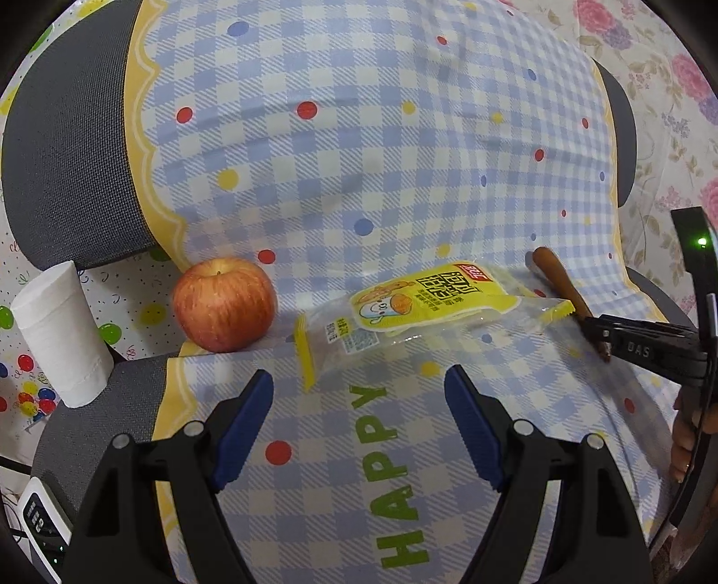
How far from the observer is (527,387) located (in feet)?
0.526

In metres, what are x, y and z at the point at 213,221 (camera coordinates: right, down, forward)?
(-0.105, -0.059, 0.176)

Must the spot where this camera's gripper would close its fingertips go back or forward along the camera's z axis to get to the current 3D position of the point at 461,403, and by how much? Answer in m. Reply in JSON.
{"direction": "back", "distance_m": 0.037}

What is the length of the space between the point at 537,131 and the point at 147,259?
0.510 m

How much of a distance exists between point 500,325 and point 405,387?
0.346 feet

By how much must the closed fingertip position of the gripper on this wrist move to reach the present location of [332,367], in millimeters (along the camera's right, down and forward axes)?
(-17, 8, 49)

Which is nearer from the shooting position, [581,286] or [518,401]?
[518,401]

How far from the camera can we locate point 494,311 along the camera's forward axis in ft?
0.556

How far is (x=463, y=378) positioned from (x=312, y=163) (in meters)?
0.158

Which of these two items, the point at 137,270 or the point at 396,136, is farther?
the point at 137,270

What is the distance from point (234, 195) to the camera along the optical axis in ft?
0.548

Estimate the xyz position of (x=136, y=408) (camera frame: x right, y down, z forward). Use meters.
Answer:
(-0.166, 0.079, 0.146)

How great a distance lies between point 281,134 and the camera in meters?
0.150

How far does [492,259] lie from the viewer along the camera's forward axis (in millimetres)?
274

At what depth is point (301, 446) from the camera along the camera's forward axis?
0.138m

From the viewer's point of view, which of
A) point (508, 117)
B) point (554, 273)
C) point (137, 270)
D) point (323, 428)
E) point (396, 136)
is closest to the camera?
point (323, 428)

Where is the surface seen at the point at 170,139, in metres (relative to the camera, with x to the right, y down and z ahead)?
(-0.124, -0.108, 0.127)

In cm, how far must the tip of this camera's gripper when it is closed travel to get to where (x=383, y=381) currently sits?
4.4

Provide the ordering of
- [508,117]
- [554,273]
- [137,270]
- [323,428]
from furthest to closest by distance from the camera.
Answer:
1. [137,270]
2. [554,273]
3. [508,117]
4. [323,428]

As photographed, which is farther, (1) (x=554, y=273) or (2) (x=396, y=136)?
(1) (x=554, y=273)

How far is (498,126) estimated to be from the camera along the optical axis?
0.645 ft

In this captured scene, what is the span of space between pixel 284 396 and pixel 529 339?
0.188 meters

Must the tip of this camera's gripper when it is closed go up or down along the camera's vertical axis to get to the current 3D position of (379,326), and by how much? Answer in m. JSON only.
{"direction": "up", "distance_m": 0.021}

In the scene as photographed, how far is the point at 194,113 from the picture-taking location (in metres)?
0.124

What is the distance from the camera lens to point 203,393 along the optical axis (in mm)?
164
